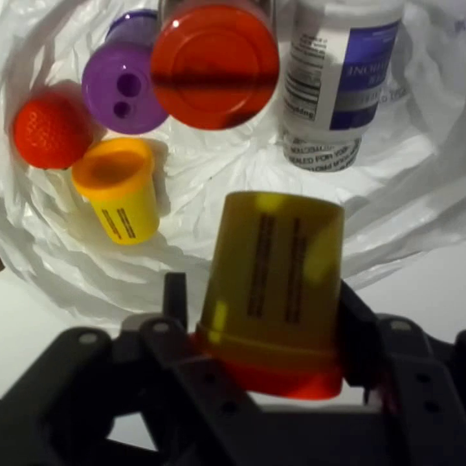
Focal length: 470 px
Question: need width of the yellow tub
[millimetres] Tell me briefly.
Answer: 40 millimetres or so.

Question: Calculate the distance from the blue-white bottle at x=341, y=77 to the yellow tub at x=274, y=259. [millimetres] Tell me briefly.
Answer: They're about 120 millimetres apart.

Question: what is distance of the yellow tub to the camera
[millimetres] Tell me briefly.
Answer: About 139 millimetres.

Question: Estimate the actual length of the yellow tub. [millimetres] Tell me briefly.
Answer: I make the yellow tub about 59 millimetres.

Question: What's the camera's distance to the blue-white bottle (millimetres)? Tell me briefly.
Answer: About 216 millimetres from the camera.

